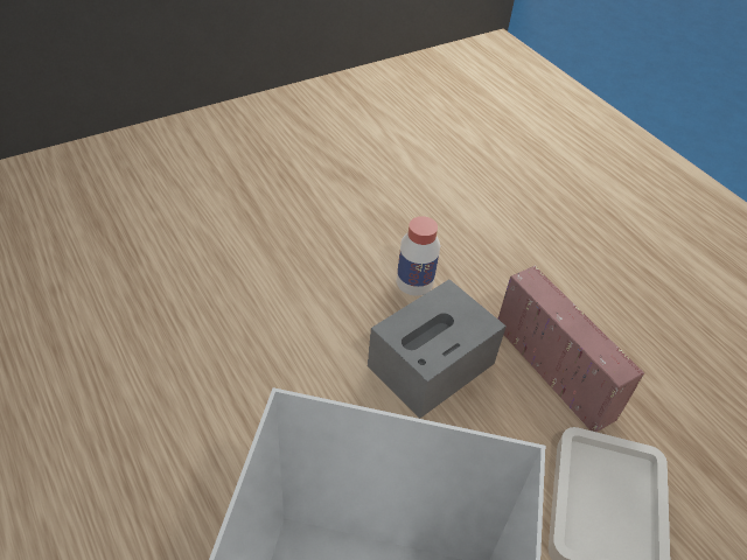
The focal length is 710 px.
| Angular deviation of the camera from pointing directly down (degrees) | 43 |
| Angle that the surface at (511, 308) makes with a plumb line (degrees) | 0 |
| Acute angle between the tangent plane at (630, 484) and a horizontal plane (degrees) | 0 |
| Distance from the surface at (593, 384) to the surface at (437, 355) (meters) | 0.145 |
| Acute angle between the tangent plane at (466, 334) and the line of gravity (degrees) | 90 |
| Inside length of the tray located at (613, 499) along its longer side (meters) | 0.110 |
